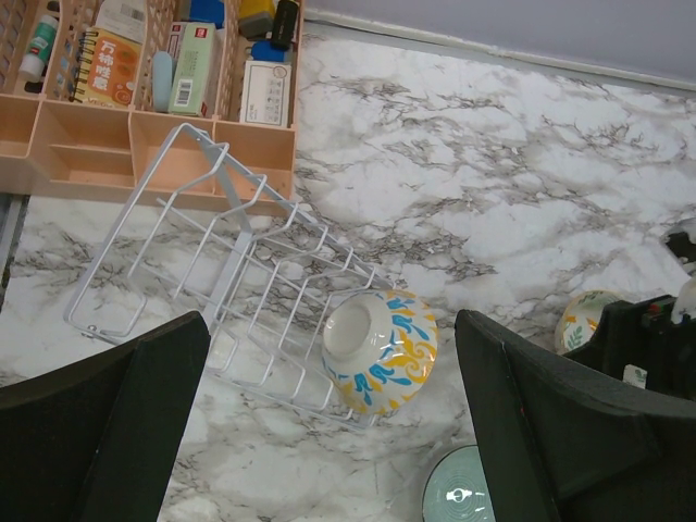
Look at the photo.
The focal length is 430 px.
you're the gripper. is the cream flowered bowl at x=381, y=336 less than 0.4m from your fingertips? (yes/no)

Yes.

Determine the axial distance between the fingertips and the dish rack at x=264, y=280.

0.218m.

The dish rack at x=264, y=280, left of the hand or right of it?

Left.

